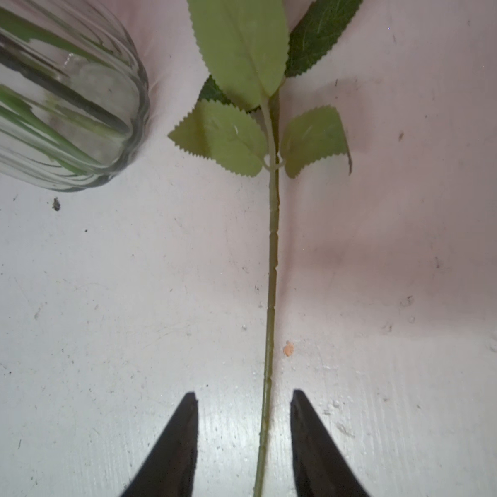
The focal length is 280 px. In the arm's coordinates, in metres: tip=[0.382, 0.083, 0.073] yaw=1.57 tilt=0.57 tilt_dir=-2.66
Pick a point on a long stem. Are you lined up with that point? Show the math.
Long stem: at (266, 112)
Where the gripper would land: (279, 349)
Offset right in the picture ≈ 0.001 m
Offset up in the picture ≈ 0.107 m
Picture right, in the arm's axes = (cos(yaw), sin(yaw)) = (cos(1.57), sin(1.57)) = (0.001, 1.000)
Picture up, in the arm's axes = (-sin(yaw), cos(yaw)) = (-1.000, 0.001)
Move = offset right × picture right + offset up × picture up = 0.001 × (0.001, 1.000) + 0.107 × (-1.000, 0.001) = (-0.107, 0.001) m
Goal = tip + move = (0.382, 0.083) + (-0.107, 0.001) = (0.275, 0.084) m
Distance to move = √((-0.107)² + 0.001²) = 0.107 m
Lined up (within 0.02 m)? 0.107 ≥ 0.02, so no
